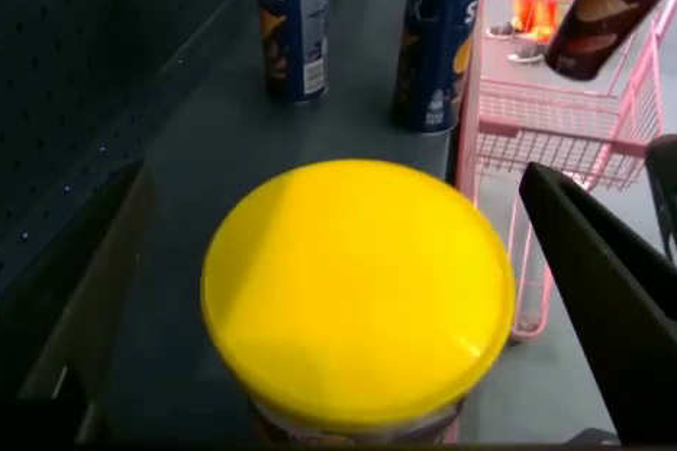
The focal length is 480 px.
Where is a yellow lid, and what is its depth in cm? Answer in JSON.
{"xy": [366, 356], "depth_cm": 9.4}
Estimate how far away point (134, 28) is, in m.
0.424
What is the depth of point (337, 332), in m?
0.097
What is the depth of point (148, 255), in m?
0.371
